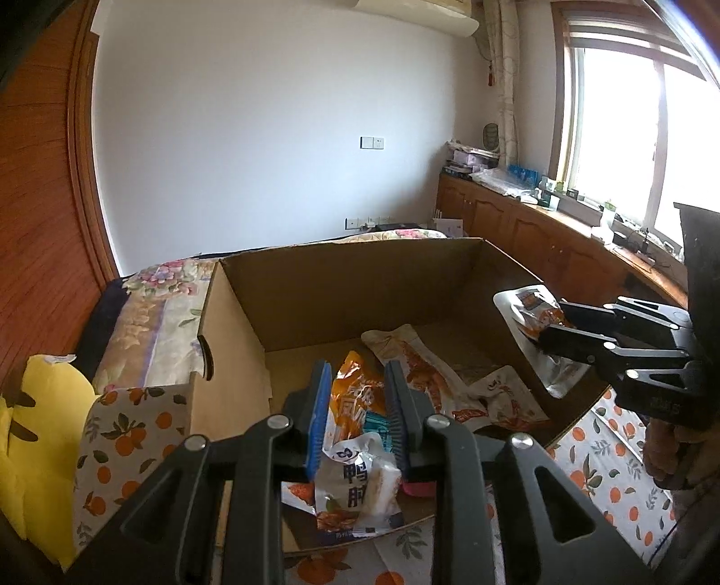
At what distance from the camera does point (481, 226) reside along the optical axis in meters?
1.671

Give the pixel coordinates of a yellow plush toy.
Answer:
(41, 428)

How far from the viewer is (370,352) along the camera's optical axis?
1.020 feet

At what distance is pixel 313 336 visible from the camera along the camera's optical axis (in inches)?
12.22

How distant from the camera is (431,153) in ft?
6.039

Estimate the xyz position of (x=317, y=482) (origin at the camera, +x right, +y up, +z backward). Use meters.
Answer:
(-0.029, -0.131, -0.164)

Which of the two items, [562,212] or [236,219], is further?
[236,219]

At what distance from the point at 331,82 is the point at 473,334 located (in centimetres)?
178.3

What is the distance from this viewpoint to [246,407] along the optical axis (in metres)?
0.184

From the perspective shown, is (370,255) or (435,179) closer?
(370,255)

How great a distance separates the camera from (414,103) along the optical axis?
158.0 centimetres

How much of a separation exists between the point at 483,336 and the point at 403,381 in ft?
0.862

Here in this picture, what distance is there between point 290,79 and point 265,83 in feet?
0.510

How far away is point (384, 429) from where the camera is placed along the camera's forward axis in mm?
208

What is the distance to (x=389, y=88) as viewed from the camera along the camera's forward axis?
1.477 meters

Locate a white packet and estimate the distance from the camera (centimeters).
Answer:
(360, 482), 16.3 centimeters

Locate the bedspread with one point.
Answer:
[608, 473]

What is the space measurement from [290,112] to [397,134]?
755 mm

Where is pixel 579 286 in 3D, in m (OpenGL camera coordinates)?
(1.098, 0.058, -1.046)

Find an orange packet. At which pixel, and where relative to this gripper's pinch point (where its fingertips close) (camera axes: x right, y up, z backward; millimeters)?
[356, 396], offset (-1, -52, -103)

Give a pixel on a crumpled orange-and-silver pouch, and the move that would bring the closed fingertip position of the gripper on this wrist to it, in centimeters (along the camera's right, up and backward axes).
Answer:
(527, 311), offset (11.1, 2.6, -2.7)

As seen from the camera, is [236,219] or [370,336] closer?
[370,336]

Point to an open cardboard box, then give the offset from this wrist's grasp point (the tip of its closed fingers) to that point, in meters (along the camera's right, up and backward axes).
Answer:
(360, 257), offset (0.003, 0.076, -0.144)
